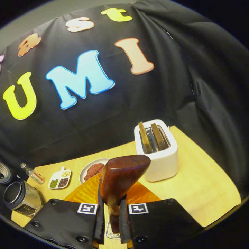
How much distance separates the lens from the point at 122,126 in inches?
26.96

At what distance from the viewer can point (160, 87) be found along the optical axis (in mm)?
669

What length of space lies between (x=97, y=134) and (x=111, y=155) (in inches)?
7.37

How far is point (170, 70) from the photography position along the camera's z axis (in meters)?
0.63

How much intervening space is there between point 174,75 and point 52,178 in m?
1.09

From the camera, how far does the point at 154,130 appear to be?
348 mm

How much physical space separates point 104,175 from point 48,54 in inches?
31.81

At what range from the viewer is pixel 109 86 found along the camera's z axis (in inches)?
23.47

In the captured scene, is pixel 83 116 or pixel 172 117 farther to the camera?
pixel 172 117

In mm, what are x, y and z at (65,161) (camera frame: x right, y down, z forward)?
(-404, 296, 647)

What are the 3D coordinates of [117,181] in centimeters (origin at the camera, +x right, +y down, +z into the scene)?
(-0.4, 4.6, 6.8)

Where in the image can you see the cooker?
(21, 197)

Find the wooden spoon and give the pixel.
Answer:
(120, 180)

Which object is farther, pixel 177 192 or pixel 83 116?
pixel 83 116

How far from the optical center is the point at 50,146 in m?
0.64

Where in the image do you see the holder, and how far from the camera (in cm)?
(158, 152), 28.8 cm

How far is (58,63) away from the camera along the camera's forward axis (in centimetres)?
48.4

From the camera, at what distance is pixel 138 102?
662mm

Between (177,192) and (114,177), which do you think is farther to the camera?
(177,192)

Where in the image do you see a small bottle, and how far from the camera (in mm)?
(32, 174), 421 mm

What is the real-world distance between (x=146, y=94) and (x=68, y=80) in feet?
1.56
